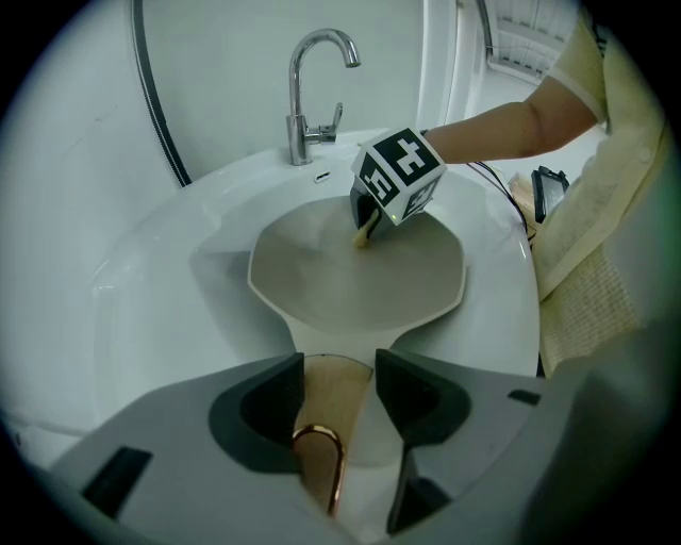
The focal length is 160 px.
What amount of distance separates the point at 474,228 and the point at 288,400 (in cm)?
40.4

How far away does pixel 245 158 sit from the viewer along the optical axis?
0.263 meters

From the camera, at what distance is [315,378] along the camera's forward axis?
0.098m

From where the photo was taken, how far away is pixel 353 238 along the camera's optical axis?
0.325 meters

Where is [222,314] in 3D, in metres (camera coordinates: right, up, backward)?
(-0.116, -0.042, -0.135)

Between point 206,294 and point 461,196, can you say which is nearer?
point 206,294

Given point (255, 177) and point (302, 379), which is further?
point (255, 177)

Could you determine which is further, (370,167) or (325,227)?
(325,227)

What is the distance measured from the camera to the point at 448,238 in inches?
8.40

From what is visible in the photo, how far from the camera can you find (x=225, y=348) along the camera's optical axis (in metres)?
0.110

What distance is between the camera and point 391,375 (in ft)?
0.241

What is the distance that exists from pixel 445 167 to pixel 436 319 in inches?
6.04

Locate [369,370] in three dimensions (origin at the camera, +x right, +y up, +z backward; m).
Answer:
(0.020, -0.070, -0.103)

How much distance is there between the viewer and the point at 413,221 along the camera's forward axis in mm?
270

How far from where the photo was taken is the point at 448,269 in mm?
189

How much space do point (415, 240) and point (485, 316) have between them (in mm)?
172

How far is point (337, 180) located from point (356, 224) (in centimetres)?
13.1
